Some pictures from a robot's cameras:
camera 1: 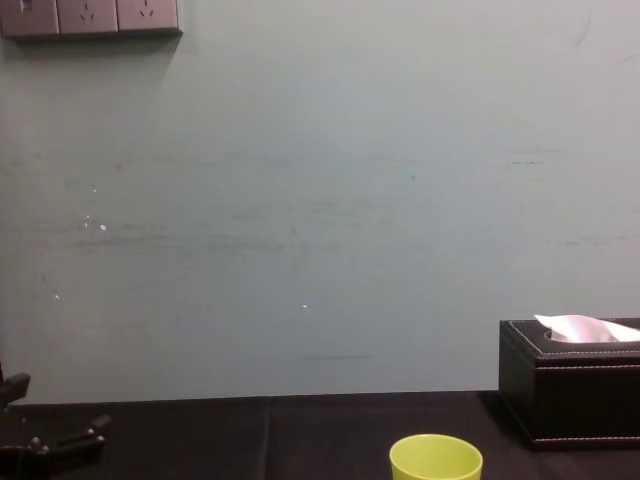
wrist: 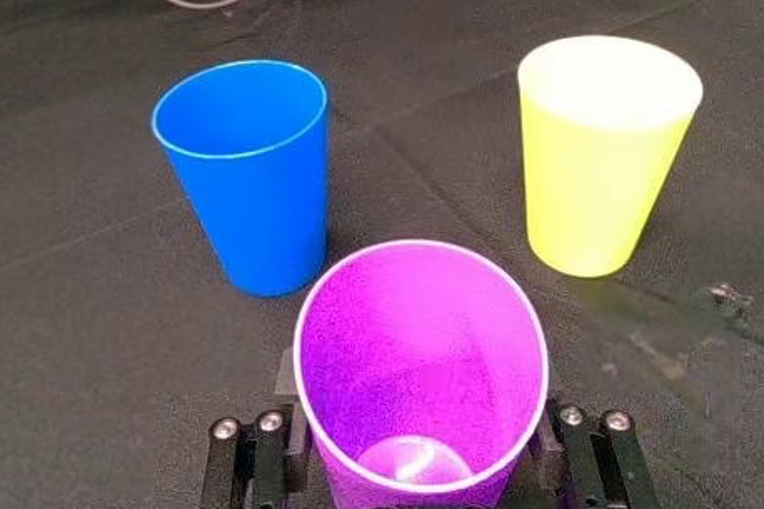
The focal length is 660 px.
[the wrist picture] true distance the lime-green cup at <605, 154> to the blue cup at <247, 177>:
11.9 cm
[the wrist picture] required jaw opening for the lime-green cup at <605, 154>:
5.4 cm
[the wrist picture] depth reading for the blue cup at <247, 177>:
22.0 cm
